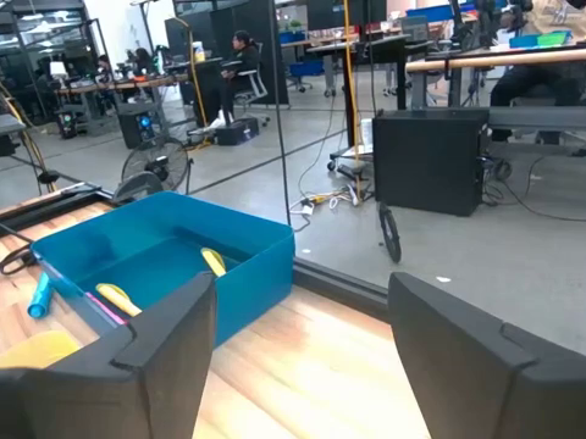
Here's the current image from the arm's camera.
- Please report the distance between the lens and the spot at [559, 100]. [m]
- 2.20 meters
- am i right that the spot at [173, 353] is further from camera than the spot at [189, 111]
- no
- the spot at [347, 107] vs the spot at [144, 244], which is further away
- the spot at [347, 107]
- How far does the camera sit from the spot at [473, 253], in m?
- 2.05 meters
